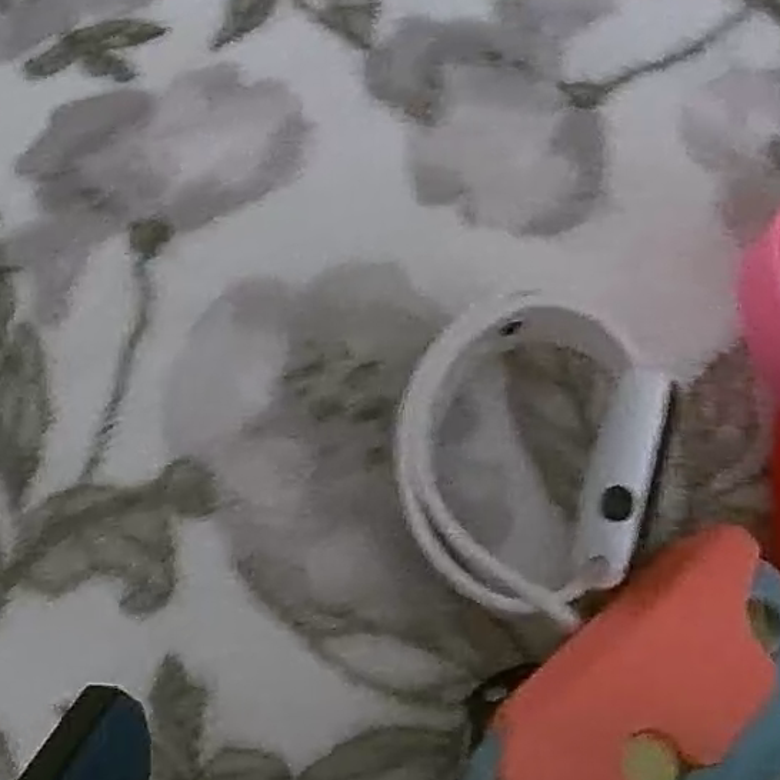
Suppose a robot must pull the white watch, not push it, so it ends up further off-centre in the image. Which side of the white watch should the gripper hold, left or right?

right

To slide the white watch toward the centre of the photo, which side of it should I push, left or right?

right

